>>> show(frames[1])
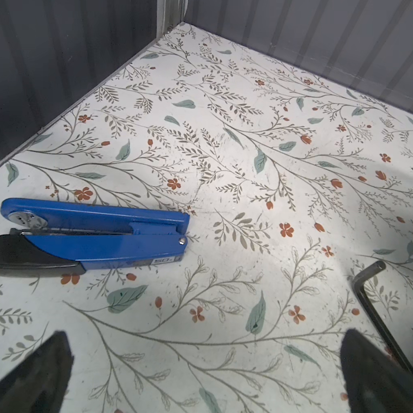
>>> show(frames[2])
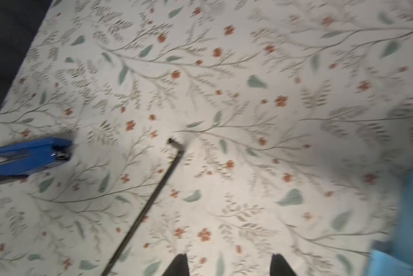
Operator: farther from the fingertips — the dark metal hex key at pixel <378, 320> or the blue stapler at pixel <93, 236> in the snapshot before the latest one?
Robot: dark metal hex key
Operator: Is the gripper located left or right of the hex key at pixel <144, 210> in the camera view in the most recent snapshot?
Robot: right
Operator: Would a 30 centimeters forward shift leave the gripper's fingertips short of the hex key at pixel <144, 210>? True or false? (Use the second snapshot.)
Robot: false
